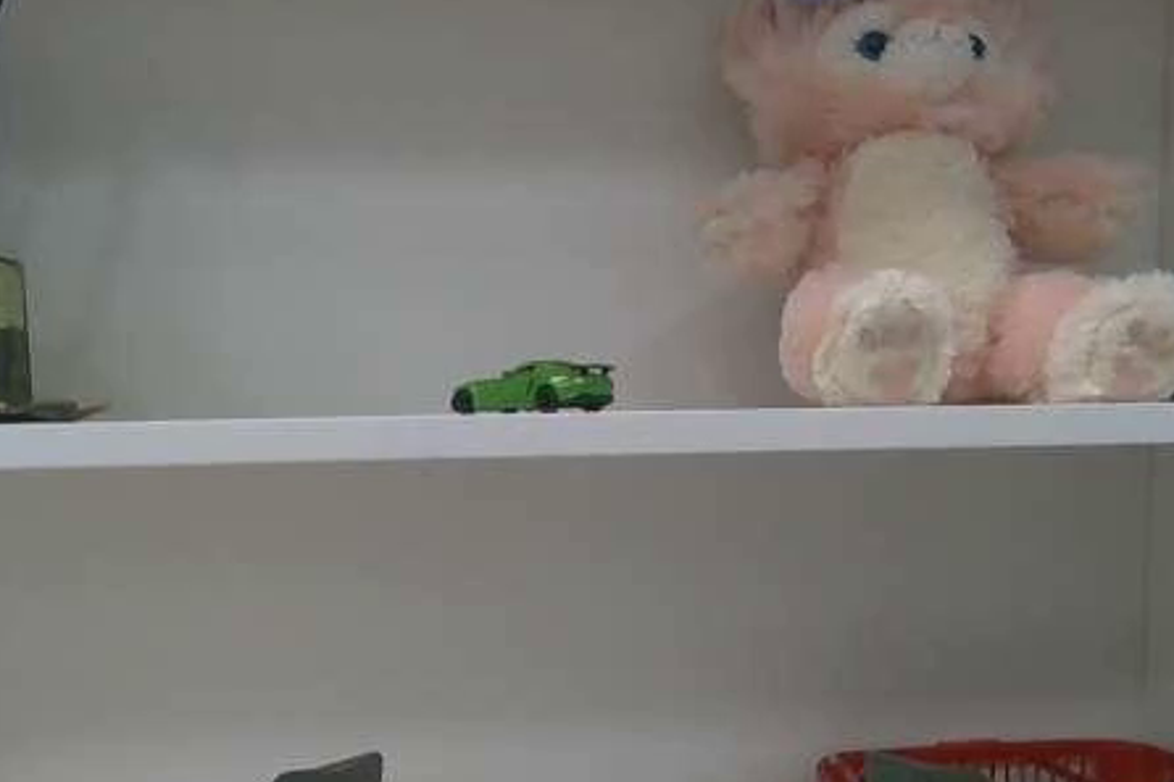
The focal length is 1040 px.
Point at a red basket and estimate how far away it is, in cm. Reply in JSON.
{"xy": [1056, 772], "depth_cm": 72.3}
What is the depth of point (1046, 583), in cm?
71.9
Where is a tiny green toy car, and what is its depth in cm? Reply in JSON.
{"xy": [548, 383], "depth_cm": 46.8}
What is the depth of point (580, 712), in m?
0.70
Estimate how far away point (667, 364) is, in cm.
67.8
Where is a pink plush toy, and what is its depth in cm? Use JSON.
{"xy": [893, 88], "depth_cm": 55.4}
